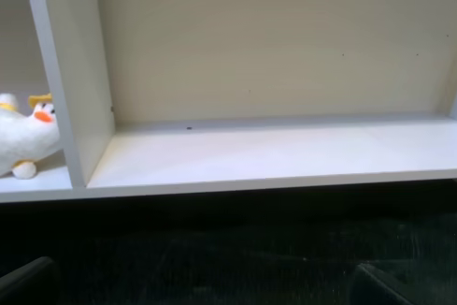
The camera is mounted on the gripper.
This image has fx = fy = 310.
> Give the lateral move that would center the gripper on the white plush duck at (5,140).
Left: 7.9 inches.
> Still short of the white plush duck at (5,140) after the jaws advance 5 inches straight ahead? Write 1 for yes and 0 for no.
1
